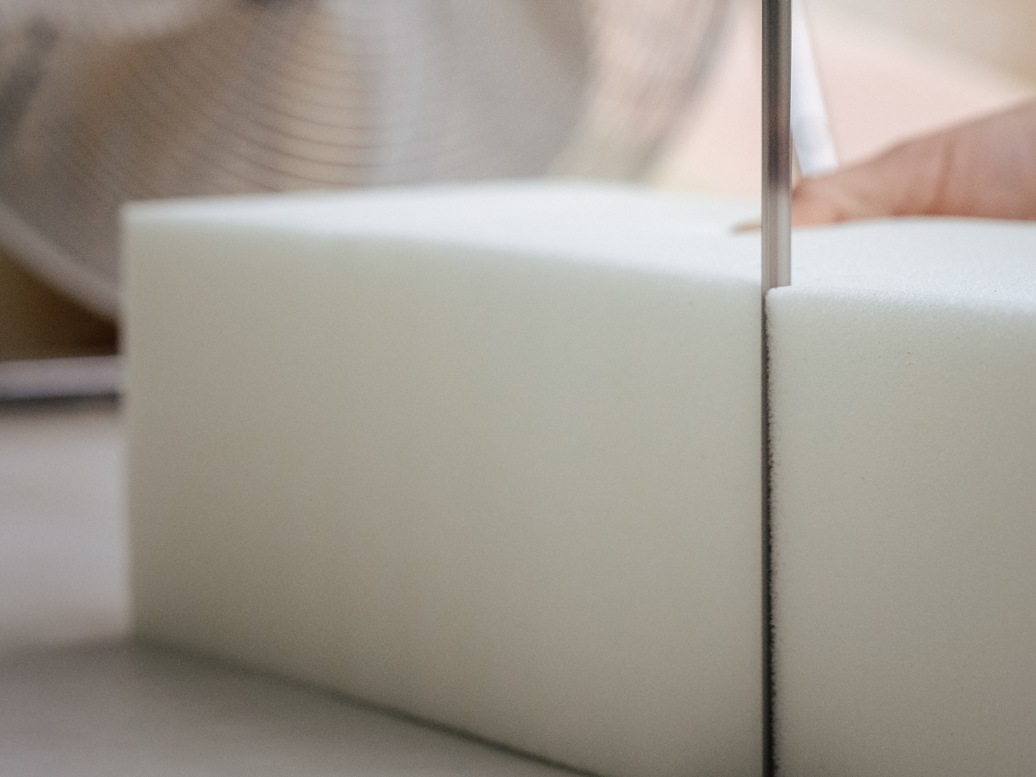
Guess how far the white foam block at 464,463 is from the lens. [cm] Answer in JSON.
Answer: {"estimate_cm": 109.4}
